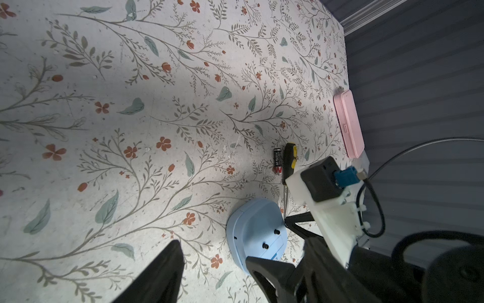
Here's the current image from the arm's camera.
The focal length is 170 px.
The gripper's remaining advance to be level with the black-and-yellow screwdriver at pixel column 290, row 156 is 22.5cm.
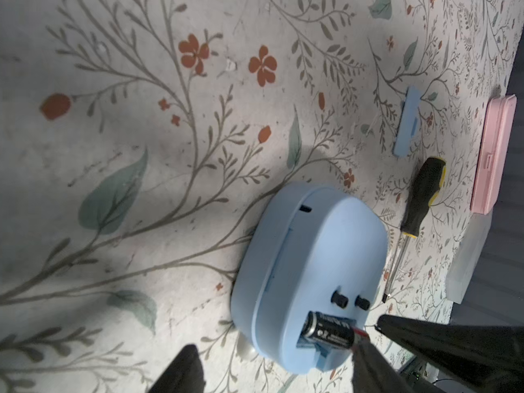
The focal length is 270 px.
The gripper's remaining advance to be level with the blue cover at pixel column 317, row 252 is 3.6cm.
